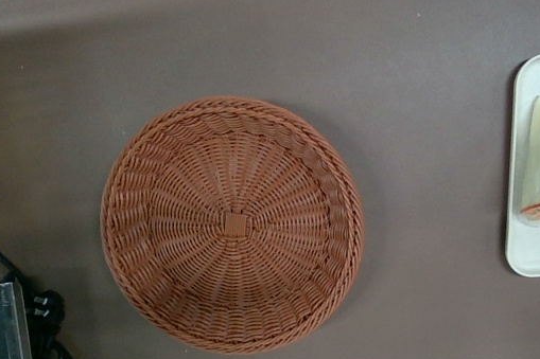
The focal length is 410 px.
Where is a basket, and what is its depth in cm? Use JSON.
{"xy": [232, 219], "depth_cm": 50.0}
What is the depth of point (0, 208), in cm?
51.0
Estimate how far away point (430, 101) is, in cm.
48.5
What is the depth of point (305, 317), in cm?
47.9
